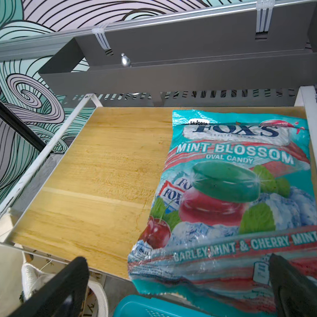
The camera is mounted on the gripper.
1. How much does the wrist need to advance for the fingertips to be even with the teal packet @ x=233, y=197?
1.7 inches.
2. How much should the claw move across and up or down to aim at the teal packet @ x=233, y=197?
Right by 1.6 inches, up by 0.3 inches.
